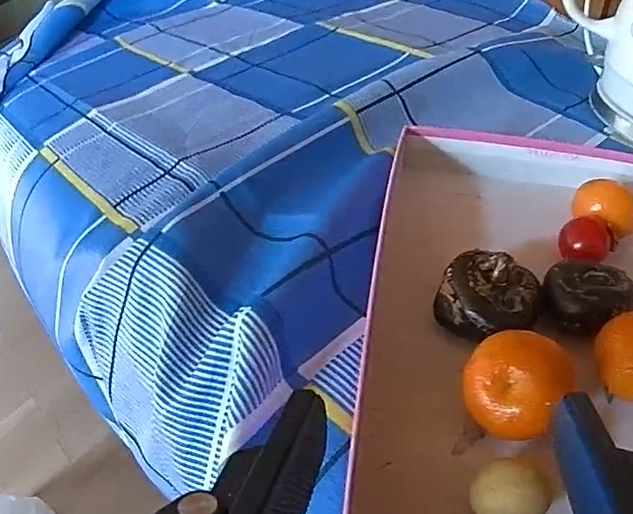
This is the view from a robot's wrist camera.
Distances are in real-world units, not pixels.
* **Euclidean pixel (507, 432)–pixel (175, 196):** 231mm.
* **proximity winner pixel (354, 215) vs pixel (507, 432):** Pixel (507, 432).
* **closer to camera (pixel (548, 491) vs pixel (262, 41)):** Pixel (548, 491).
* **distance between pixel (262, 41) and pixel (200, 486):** 431mm.
